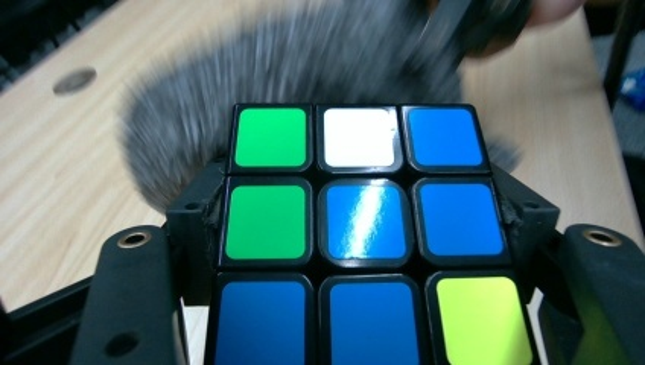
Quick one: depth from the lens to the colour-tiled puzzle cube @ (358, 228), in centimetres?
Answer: The depth is 7.6 cm.
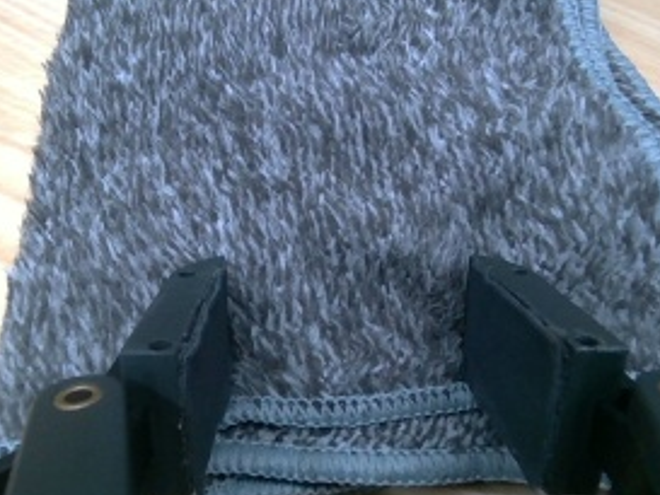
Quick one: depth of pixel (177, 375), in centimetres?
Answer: The depth is 6.4 cm.
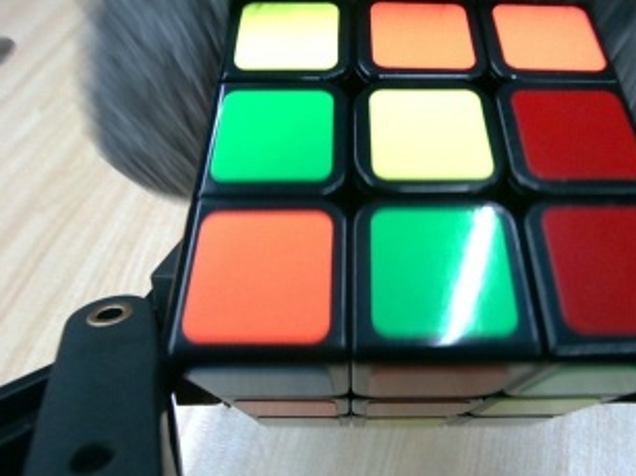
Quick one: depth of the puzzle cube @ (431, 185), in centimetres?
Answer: The depth is 6.8 cm.
